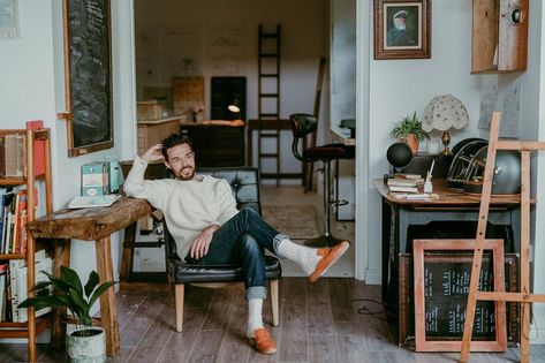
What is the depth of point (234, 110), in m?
10.133
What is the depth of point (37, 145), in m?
3.686
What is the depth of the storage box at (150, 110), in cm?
760.2
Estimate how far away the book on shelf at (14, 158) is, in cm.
356.1
